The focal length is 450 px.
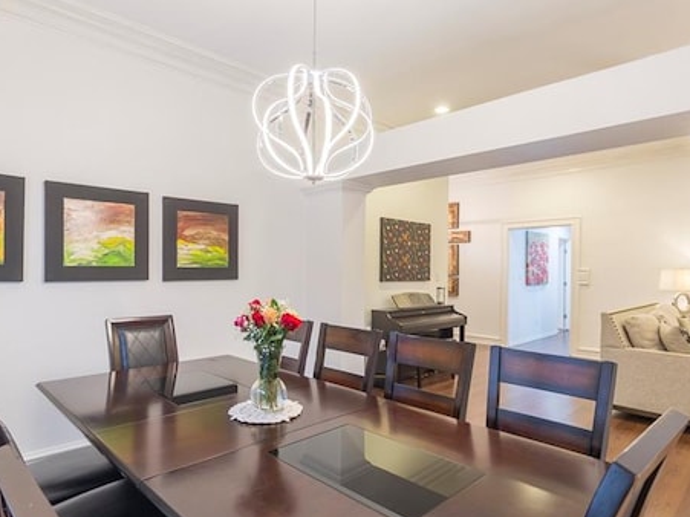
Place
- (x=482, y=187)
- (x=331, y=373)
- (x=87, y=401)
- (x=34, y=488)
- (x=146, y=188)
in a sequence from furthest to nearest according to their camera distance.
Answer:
(x=482, y=187) → (x=146, y=188) → (x=331, y=373) → (x=87, y=401) → (x=34, y=488)

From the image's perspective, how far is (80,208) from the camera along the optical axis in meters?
2.97

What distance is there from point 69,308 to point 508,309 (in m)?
6.50

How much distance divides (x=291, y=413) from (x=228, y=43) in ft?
9.29

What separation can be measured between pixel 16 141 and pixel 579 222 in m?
6.84

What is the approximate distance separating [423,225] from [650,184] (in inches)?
125

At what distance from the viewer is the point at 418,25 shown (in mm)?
3175

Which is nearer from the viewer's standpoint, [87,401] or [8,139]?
[87,401]

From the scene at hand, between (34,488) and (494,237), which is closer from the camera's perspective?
(34,488)

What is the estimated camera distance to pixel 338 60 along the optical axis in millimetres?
3652

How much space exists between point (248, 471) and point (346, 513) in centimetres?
36

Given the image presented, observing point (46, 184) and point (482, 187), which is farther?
point (482, 187)

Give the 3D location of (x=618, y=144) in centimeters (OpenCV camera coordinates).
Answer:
(172, -71, 289)

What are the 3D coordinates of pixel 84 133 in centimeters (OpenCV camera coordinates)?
(-177, -84, 303)

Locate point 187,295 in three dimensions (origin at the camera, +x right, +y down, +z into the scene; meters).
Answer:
(-1.27, 0.31, 3.56)

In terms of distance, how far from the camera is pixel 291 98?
199 cm

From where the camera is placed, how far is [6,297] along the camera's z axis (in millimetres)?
2691

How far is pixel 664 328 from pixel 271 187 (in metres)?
3.70

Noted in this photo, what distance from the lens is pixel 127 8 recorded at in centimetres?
294

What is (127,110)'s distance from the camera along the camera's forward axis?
324 centimetres

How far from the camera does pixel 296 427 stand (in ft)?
5.46

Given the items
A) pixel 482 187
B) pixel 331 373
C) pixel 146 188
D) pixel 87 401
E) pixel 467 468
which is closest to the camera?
pixel 467 468

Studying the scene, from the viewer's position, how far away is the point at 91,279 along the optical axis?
3008mm
